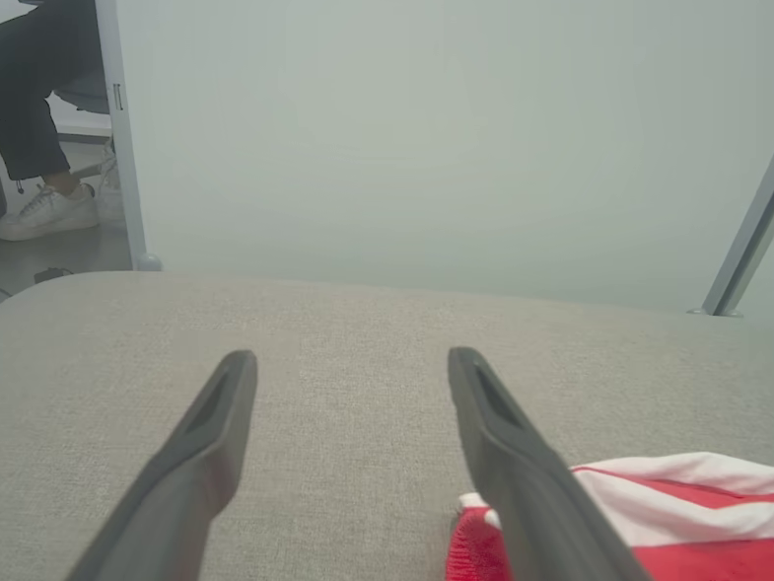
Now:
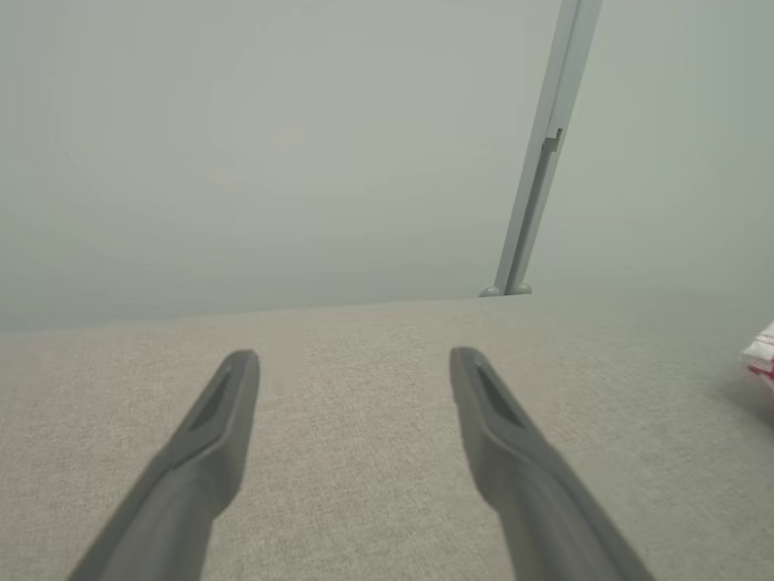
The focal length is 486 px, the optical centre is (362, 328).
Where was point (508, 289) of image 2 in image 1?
[717, 312]
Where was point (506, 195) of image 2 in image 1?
[732, 219]
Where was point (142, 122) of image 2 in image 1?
[409, 132]
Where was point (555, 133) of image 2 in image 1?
out of view
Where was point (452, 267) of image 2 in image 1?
[659, 283]
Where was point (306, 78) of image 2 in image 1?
[551, 100]
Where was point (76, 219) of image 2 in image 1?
[345, 204]
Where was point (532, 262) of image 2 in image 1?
[750, 290]
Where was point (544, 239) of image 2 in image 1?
[768, 268]
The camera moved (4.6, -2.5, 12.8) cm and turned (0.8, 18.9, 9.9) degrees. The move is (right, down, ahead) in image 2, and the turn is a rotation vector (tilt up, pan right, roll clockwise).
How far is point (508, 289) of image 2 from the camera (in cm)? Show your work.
Match in image 1: (717, 312)
Lens distortion: small
With the camera's turn undone = (717, 312) rotated by (-0.8, -18.9, -9.9) degrees = (507, 282)
Disparity in y = 282 - 289 = -7 px, too small to triangulate
Depth by eye ≈ 87.6 cm
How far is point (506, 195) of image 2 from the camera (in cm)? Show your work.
Match in image 1: (732, 219)
Lens distortion: too large to triangulate
Depth by eye ≈ 78.3 cm
